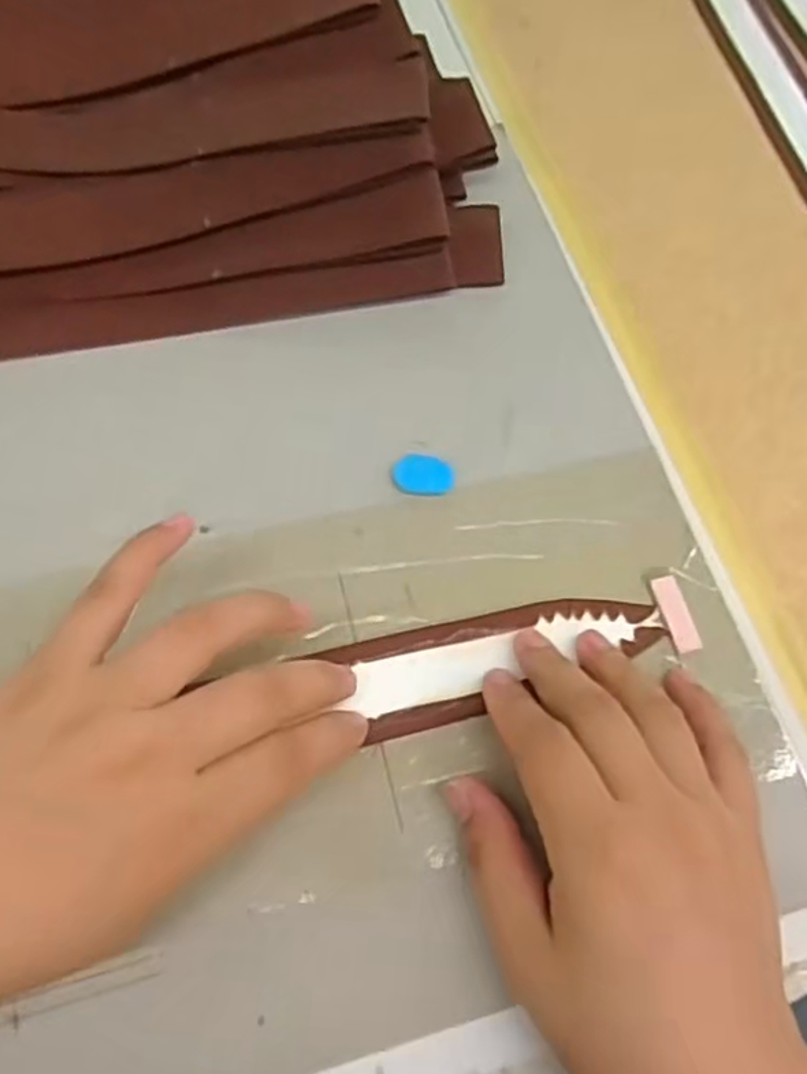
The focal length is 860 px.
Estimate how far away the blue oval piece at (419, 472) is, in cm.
34.1
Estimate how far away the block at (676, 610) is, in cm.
32.1
